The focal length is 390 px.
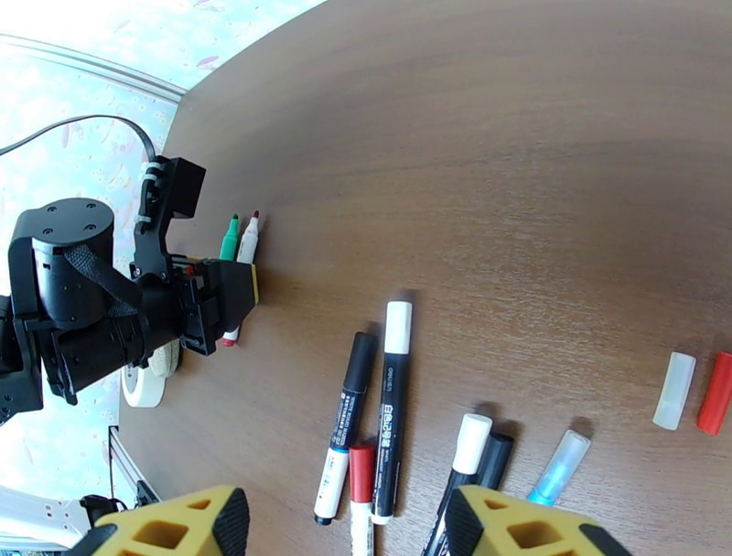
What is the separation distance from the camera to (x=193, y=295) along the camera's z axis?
255 millimetres

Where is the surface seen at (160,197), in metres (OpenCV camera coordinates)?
(-0.143, -0.081, 0.248)

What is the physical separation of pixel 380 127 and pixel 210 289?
181 millimetres

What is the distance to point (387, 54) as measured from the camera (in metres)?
0.285

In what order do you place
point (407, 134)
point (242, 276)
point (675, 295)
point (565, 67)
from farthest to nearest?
point (242, 276) → point (407, 134) → point (565, 67) → point (675, 295)

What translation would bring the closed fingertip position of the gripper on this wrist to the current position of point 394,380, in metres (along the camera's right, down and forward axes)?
(0.021, -0.005, 0.140)

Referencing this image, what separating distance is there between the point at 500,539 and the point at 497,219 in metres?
0.188

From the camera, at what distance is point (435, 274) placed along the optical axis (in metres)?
0.235

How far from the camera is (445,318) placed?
22.8 centimetres

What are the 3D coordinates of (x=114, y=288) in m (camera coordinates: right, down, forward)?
(-0.135, -0.011, 0.183)

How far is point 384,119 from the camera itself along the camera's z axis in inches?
10.93

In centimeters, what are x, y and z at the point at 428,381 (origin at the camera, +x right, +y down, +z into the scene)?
(4.4, 4.5, 23.0)

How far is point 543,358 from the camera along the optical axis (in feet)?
0.612

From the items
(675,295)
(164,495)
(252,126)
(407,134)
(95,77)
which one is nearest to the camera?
(675,295)

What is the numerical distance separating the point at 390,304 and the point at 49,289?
0.203 m

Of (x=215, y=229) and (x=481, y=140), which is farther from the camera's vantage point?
(x=215, y=229)

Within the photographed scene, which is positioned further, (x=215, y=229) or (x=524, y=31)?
(x=215, y=229)

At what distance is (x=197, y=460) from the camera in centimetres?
39.8

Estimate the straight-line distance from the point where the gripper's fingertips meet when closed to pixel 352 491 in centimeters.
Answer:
16.5

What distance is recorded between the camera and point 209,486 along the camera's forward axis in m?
0.377

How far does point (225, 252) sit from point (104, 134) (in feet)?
1.672

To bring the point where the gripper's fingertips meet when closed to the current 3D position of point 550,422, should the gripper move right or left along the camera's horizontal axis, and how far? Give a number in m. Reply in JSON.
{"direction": "right", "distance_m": 0.100}

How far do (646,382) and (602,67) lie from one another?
0.633ft

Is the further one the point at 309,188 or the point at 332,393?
the point at 309,188

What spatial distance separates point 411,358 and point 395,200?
0.357 ft

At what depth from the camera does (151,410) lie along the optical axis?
1.654 feet

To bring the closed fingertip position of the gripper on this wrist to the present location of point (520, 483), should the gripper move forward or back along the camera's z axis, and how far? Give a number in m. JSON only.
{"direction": "forward", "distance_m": 0.093}
